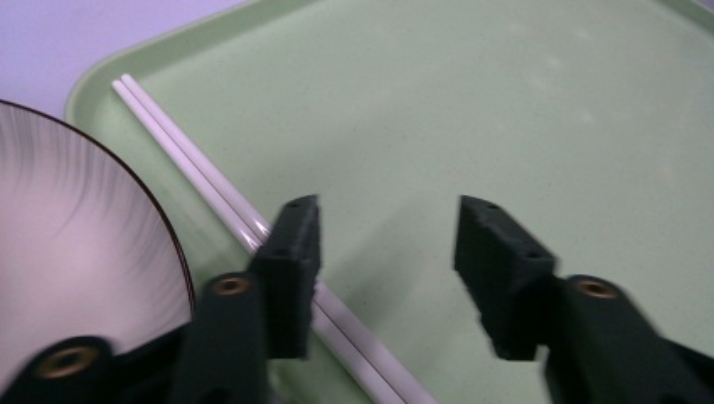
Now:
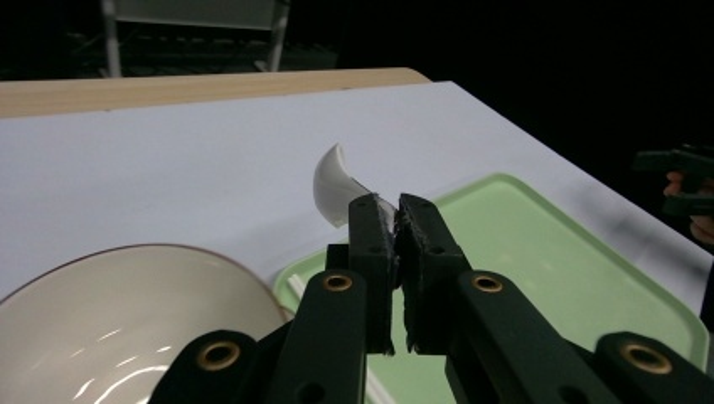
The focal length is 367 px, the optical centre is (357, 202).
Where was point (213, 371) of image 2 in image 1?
on the gripper
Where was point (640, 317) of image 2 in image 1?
out of view
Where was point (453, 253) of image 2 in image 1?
on the gripper
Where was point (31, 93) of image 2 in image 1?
out of view
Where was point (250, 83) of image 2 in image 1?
out of view
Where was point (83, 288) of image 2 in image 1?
out of view
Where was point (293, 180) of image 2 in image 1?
out of view
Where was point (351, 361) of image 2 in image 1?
on the gripper
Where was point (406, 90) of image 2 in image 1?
out of view
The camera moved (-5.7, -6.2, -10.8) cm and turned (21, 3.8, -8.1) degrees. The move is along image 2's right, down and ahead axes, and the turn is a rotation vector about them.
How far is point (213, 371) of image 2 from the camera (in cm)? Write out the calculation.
Match in image 1: it moves with the camera, so can't triangulate
Depth by eye ≈ 5.1 cm
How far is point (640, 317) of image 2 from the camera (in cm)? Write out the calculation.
Match in image 1: out of view, so can't triangulate
Depth by eye ≈ 36.7 cm
